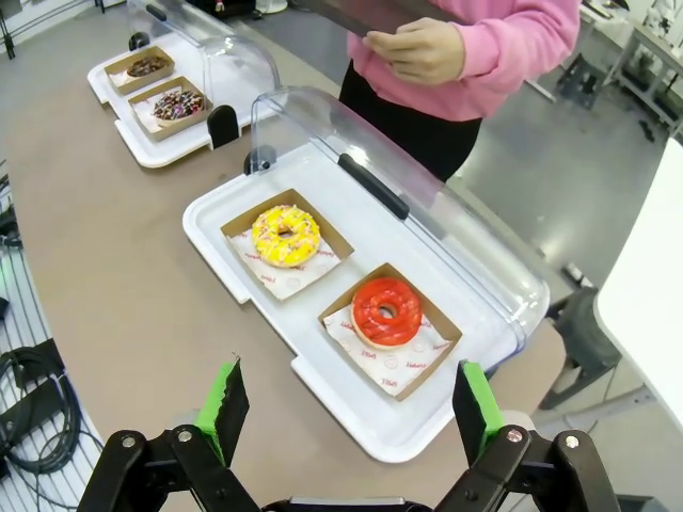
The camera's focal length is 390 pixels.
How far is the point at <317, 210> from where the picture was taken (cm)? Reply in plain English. The z-distance from the camera to the point at <317, 210> is 54.5 cm.
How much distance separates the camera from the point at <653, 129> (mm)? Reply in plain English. From the viewpoint of this photo, the point at <653, 129> is 2962 mm away.
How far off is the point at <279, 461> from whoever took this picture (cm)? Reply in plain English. From where the picture was taken, the point at <279, 461> is about 40.2 cm away.
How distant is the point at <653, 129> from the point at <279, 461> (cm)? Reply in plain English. Measured point to point, the point at <279, 461> and the point at <653, 129> are 458.8 cm apart.
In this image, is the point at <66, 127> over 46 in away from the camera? no
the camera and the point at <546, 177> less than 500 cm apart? yes
